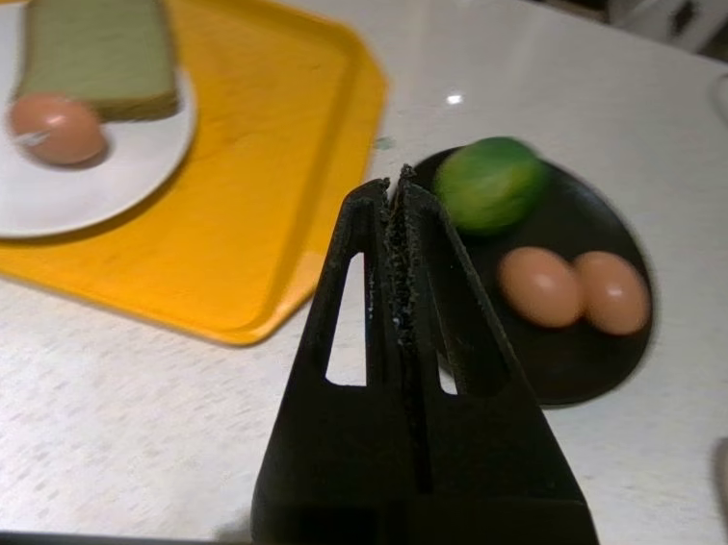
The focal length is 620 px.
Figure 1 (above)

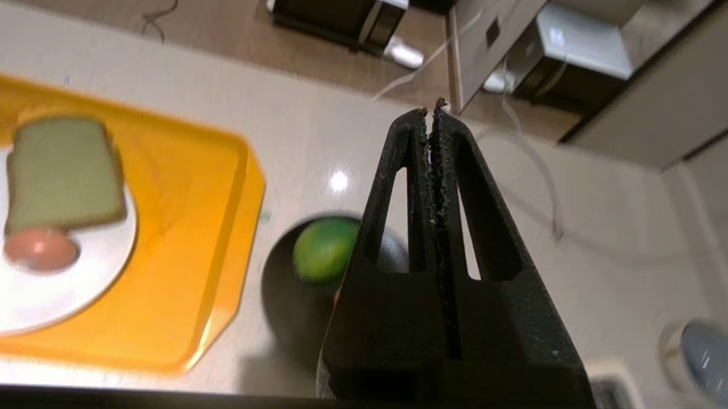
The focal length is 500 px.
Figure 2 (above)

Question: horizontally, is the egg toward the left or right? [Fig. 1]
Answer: right

